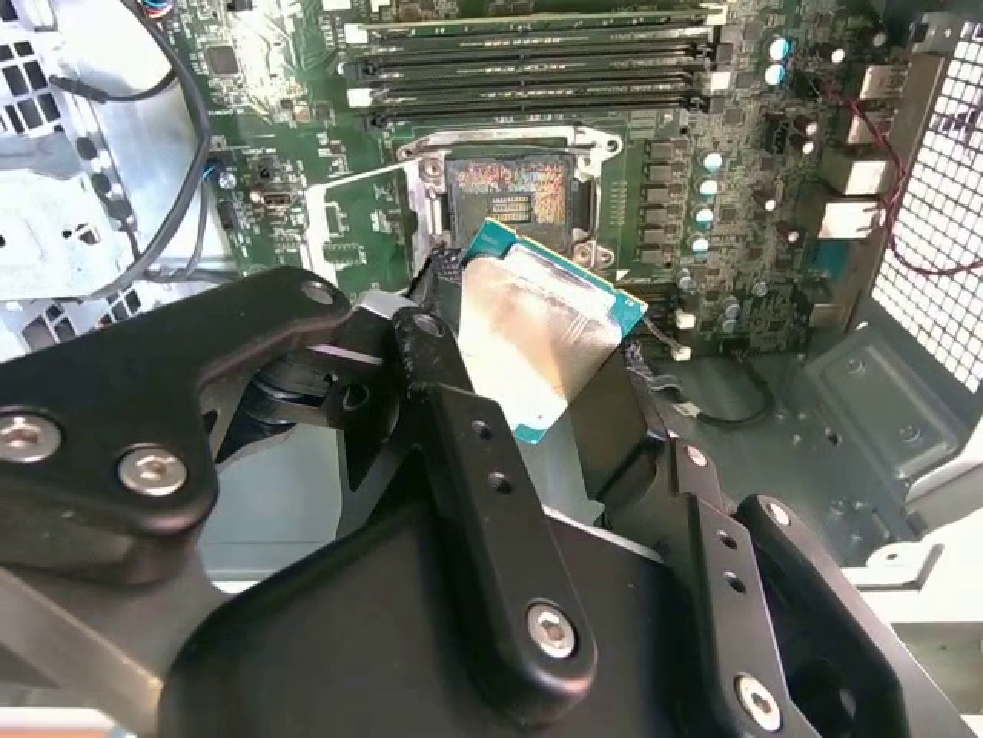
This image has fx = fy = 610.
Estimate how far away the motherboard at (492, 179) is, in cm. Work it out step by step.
True span ~ 29.8 cm
Edge pixels: (217, 179), (883, 179)
Span in pixels = 883 - 217 = 666 px
Distance = focal length * true span / span in pixels = 610 * 29.8 / 666 = 27.3 cm
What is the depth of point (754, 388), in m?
0.317
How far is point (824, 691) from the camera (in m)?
0.088
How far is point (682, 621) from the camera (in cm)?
7.8
